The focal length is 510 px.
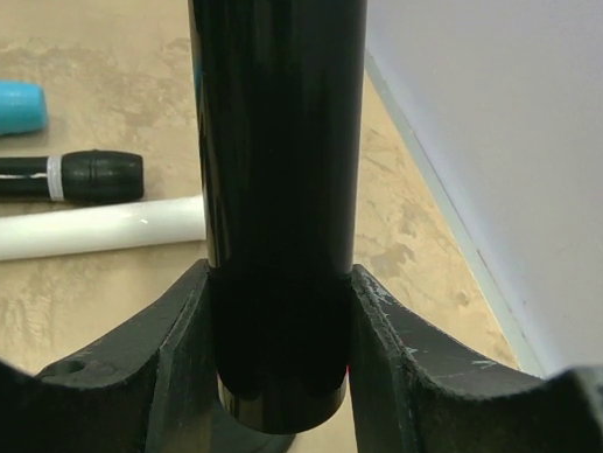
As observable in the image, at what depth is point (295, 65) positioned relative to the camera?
0.094 m

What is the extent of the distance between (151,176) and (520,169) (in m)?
0.330

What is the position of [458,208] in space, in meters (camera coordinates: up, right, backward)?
(0.019, 0.161, -0.524)

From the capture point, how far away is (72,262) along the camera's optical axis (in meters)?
0.379

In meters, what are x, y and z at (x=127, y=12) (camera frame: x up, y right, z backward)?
(0.248, -0.202, -0.572)

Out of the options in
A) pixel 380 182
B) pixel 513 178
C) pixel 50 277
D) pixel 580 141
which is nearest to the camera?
pixel 50 277

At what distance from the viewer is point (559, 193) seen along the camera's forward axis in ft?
1.381

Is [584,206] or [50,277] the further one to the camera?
[584,206]

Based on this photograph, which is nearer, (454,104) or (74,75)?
(74,75)

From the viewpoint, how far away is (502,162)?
1.570ft

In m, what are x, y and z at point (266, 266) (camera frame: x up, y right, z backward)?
(-0.009, -0.008, -0.109)

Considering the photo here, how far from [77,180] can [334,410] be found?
320 mm

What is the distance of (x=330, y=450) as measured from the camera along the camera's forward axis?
13.79 inches

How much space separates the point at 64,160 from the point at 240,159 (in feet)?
1.087

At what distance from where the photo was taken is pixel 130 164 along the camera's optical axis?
1.296 feet

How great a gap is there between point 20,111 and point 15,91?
17 mm

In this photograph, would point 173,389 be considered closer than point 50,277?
Yes

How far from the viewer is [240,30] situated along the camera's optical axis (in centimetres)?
9.1

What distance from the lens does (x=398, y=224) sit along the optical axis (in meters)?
0.490

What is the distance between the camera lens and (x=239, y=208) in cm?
10.5

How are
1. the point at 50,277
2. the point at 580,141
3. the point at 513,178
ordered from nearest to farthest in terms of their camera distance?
the point at 50,277 → the point at 580,141 → the point at 513,178

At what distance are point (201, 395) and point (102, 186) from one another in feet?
1.061

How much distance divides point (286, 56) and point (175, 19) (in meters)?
0.559
